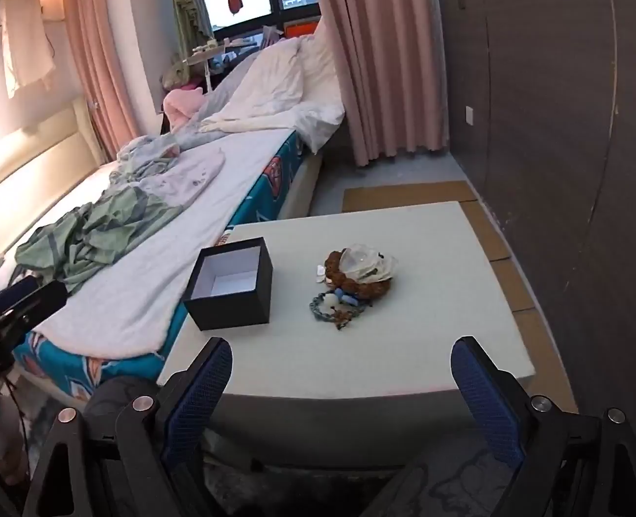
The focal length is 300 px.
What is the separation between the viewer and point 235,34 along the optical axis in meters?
2.213

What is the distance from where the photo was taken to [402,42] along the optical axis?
1.322 m

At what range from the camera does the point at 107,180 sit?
1.477 m

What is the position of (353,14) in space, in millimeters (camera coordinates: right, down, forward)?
(163, -1311, 1227)

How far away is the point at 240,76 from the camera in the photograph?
1.678 metres

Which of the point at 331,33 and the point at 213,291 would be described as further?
the point at 331,33

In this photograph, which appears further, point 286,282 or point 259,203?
point 259,203

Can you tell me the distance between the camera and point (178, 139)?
4.509 feet

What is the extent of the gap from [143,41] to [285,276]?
2398mm

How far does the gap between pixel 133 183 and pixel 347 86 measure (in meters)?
1.176

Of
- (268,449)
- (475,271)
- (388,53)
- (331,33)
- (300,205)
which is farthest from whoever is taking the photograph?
(388,53)

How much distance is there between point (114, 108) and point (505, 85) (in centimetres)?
251.0

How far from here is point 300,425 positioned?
33.2 cm

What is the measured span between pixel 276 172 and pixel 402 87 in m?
1.116

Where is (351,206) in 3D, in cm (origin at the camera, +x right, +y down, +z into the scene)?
(16.5, -25.7, 147.6)

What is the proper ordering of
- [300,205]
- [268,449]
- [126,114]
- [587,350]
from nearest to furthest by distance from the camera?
[268,449] < [587,350] < [300,205] < [126,114]

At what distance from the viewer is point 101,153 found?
199.9 centimetres

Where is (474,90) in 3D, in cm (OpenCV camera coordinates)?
(71.7, -79.2, 111.4)

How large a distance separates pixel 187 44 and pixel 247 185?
6.444ft

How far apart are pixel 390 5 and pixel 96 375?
6.377ft

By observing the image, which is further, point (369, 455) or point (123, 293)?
point (123, 293)

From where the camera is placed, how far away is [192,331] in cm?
39.3

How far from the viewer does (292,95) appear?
1525 mm
